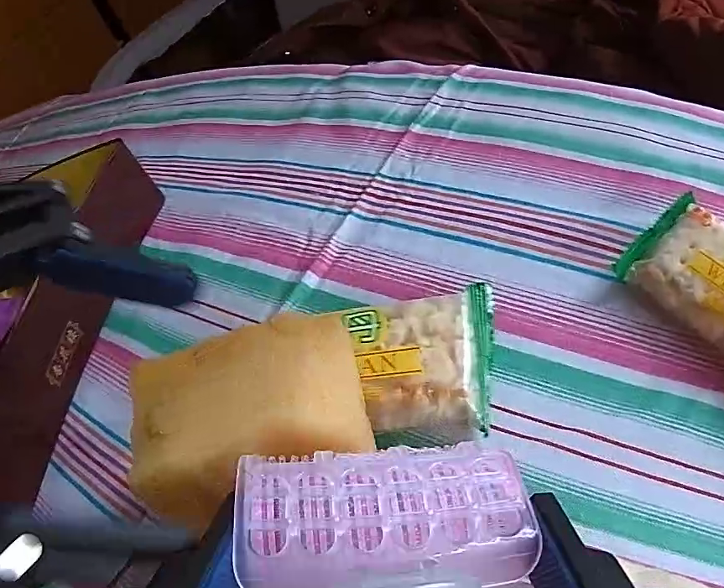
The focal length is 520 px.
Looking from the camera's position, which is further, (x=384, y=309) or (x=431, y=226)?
(x=431, y=226)

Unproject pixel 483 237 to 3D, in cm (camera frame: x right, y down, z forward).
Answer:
(5.5, -2.6, 23.0)

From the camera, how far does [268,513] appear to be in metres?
0.100

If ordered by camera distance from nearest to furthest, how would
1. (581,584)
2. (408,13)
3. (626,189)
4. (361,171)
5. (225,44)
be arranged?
(581,584) < (626,189) < (361,171) < (408,13) < (225,44)

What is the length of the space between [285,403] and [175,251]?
19.0 cm

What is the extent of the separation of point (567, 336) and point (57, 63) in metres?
1.316

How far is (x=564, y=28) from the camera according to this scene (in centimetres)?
53.4

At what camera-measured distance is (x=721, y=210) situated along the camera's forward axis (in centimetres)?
20.3

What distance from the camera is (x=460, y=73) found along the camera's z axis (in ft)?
1.061

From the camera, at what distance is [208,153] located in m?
0.348

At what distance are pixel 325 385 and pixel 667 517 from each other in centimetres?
12.2

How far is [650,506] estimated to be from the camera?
5.60 inches

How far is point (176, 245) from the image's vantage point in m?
0.290

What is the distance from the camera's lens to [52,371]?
0.227 m

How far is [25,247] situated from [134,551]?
10.3 cm

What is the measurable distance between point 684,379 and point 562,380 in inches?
1.93

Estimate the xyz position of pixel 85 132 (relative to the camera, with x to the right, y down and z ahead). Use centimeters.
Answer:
(-30.6, -18.8, 49.7)

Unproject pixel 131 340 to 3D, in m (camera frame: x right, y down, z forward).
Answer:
(-0.121, 0.022, 0.252)

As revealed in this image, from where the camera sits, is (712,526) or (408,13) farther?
(408,13)

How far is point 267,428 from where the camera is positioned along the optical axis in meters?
0.124

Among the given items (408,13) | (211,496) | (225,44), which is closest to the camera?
(211,496)
